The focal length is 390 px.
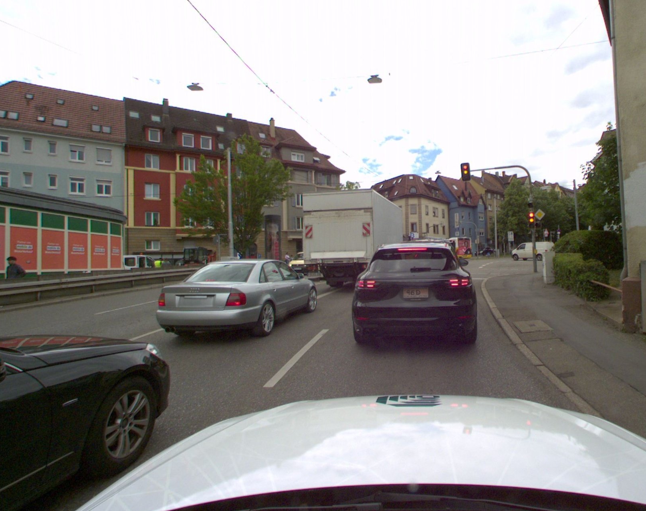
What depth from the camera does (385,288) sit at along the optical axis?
18.3ft

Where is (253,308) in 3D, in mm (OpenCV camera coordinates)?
(-1079, 880, 6953)

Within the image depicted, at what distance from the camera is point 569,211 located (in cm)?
6909

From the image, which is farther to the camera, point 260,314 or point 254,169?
point 254,169

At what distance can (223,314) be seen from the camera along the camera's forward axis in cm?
668

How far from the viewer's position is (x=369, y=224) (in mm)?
13234

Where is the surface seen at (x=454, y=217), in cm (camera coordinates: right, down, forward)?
(2673, -756, 7425)

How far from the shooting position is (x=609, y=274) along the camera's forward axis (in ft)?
25.9

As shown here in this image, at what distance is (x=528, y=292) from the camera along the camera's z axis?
33.2 ft

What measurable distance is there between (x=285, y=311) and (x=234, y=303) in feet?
5.04

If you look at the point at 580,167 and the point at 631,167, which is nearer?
the point at 631,167

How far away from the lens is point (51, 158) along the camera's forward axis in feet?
150

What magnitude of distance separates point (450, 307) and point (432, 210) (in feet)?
223

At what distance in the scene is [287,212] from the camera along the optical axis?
55805 mm

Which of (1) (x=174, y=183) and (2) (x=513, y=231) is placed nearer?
(1) (x=174, y=183)

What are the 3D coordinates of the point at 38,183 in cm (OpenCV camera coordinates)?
(-2722, -712, 4514)

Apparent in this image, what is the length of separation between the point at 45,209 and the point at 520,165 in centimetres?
2076

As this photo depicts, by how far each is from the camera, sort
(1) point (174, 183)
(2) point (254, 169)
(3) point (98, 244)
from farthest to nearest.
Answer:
(1) point (174, 183), (2) point (254, 169), (3) point (98, 244)

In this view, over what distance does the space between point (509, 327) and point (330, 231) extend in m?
8.12

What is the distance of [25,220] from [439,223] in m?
64.7

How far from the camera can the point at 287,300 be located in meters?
8.23

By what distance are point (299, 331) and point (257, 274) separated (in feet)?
4.26

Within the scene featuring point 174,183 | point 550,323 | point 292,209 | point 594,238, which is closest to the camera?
point 550,323
